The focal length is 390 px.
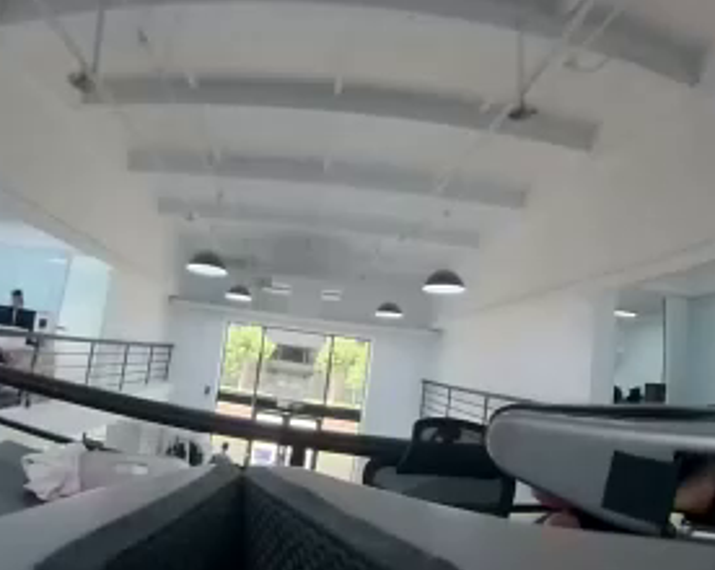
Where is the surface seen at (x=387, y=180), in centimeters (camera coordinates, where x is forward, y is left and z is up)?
(535.2, -43.4, 141.3)

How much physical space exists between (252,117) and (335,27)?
1.633 meters

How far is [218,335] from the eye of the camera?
732.5 cm

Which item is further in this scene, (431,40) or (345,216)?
(345,216)

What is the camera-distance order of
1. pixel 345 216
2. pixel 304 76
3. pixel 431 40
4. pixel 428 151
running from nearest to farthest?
pixel 431 40 → pixel 304 76 → pixel 428 151 → pixel 345 216

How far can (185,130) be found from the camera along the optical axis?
432.6cm

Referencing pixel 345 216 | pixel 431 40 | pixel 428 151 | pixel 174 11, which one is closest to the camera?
pixel 174 11

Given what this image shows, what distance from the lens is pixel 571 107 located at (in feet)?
12.219

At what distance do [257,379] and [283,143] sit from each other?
4742 millimetres

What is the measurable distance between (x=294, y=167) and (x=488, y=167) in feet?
8.300

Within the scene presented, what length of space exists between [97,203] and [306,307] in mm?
4511

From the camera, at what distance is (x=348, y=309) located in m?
7.918

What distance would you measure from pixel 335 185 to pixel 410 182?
102.6 cm

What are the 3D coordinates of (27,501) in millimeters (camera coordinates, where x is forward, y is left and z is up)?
(718, 831, -607)

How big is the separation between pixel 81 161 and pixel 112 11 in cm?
204.3

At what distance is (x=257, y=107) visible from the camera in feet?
11.948

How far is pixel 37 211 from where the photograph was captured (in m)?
3.009

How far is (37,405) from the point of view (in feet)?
11.472

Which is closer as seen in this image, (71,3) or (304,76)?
(71,3)

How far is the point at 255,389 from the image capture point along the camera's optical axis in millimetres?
7479

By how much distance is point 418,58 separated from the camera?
10.635 ft

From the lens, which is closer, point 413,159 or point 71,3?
point 71,3

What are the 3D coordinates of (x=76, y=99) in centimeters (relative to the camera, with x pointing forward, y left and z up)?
(315.7, 284.3, 201.9)
